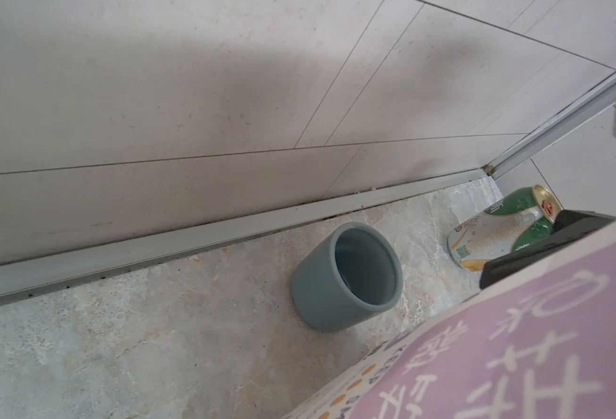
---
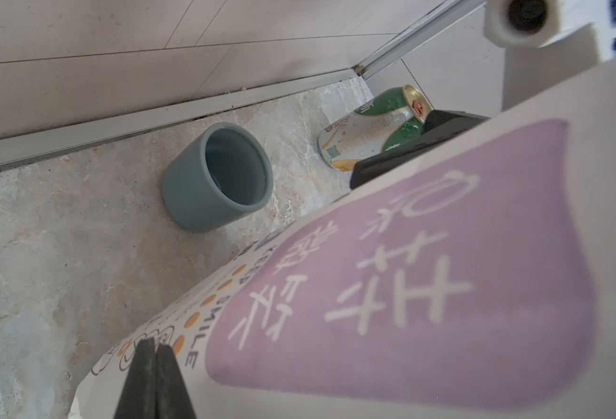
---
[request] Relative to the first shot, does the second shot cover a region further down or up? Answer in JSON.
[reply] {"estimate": "down"}
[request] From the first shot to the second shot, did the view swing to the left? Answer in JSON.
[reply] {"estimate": "no"}
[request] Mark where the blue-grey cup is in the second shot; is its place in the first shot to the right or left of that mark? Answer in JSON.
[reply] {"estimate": "right"}
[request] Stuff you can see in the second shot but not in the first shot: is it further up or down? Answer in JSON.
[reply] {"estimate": "down"}
